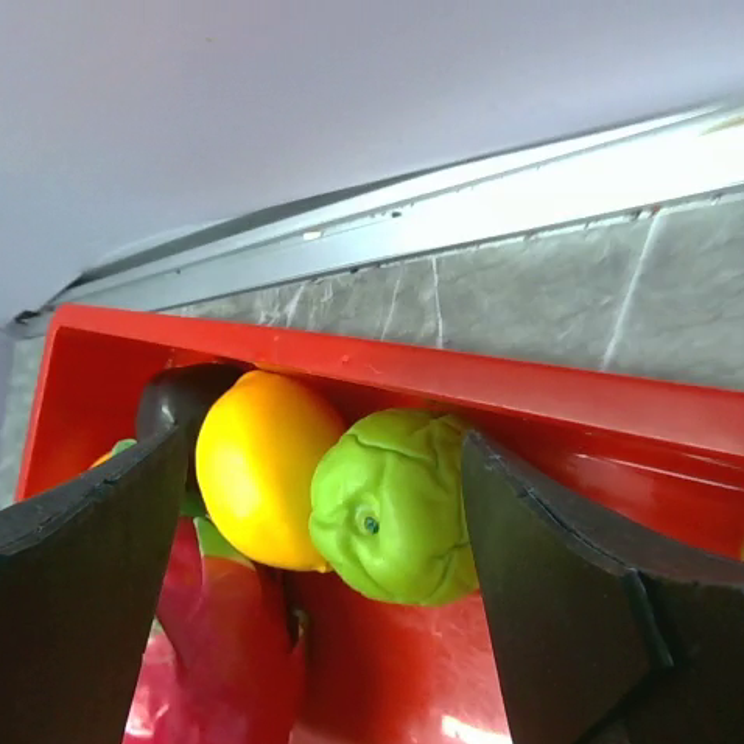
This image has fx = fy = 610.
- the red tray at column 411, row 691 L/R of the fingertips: Right
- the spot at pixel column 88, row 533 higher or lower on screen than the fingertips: Lower
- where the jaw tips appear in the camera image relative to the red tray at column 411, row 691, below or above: Above
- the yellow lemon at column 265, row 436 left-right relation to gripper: Left
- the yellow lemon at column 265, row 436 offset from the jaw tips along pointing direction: 50 mm
